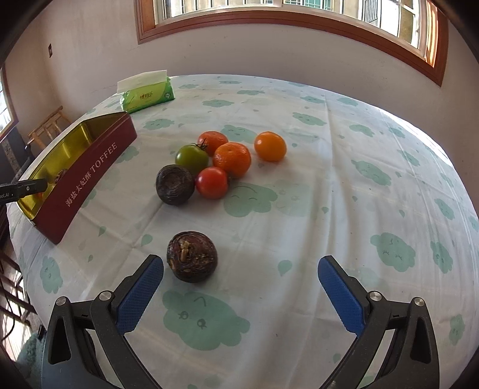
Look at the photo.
### Which would a lidar pulse from the camera bounce back from later: the green tissue pack or the green tomato near (193,158)?
The green tissue pack

### If the green tissue pack were pushed a little toward the left edge of the frame, would it get farther from the centre?
Yes

### Photographed from the same distance, which would take up more pixels in the image, the green tissue pack or the red tomato near (212,180)?
The green tissue pack

### Is this statement true or false: the green tissue pack is smaller than the red tomato near (212,180) in real life?
False

